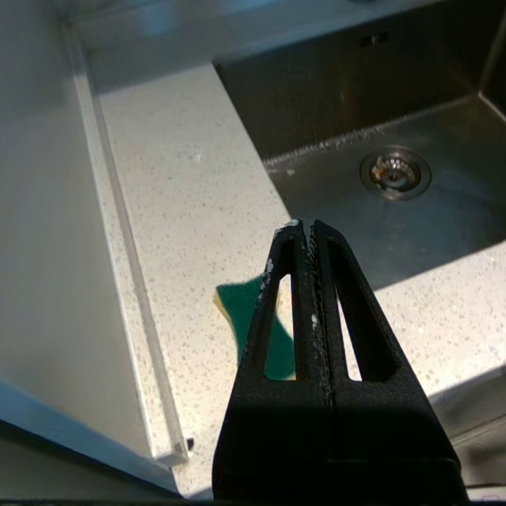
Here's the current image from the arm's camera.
[request] I need the 3D location of the drain in the camera's coordinate frame (x right, y down, z forward). What is it in mm?
[reply] [215, -160, 783]
[request] quick one: x, y, z of the sponge from the camera in mm? axes x right, y down, z forward.
[reply] [-28, 31, 387]
